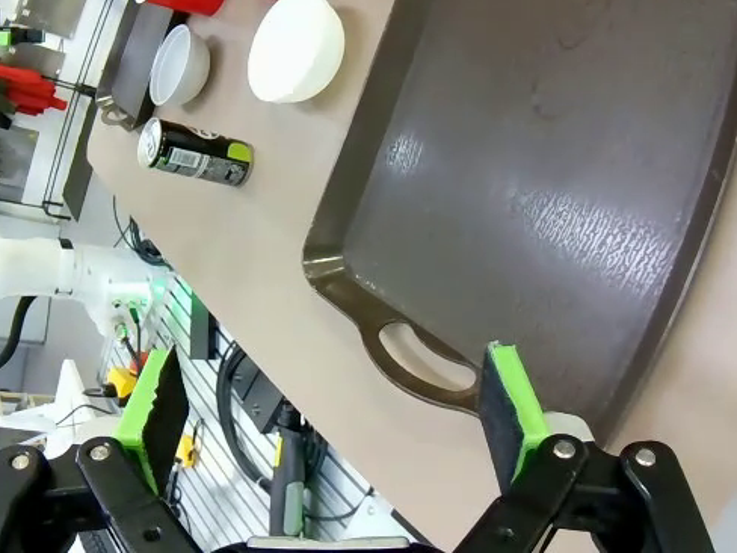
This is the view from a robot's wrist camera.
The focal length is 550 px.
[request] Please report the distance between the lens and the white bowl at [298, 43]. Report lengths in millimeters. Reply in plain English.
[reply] From the viewpoint of this photo, the white bowl at [298, 43] is 478 mm away.
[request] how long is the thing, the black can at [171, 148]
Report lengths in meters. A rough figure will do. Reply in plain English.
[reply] At full length, the black can at [171, 148] measures close to 0.12 m.
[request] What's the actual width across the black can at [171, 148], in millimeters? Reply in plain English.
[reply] The black can at [171, 148] is approximately 48 mm in width.
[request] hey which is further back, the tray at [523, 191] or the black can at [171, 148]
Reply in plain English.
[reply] Between the black can at [171, 148] and the tray at [523, 191], the one that lies farther from the camera is the black can.
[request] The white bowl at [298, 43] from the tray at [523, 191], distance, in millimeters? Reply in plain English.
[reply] The actual distance between the white bowl at [298, 43] and the tray at [523, 191] is close to 247 mm.
